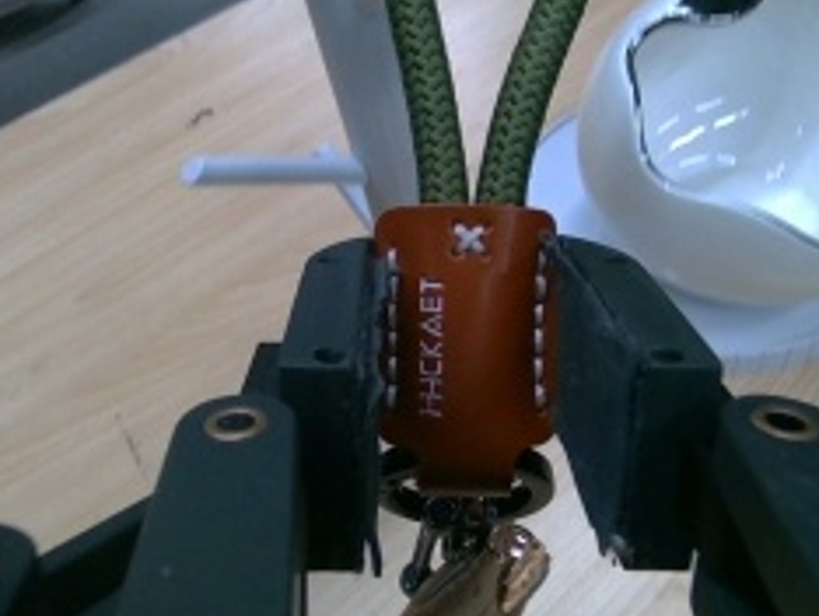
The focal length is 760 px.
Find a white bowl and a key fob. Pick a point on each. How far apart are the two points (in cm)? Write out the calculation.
White bowl: at (782, 117), depth ≈ 32.0 cm
Key fob: at (463, 348), depth ≈ 10.0 cm
Offset in the image plane ≈ 17.2 cm
Depth offset = 32.0 − 10.0 = 22.0 cm
Straight-line distance = √(offset in the image plane² + depth offset²) = √(17.2² + 22.0²) = 27.9 cm
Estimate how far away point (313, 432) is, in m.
0.077
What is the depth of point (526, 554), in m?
0.112
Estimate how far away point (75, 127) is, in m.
0.481
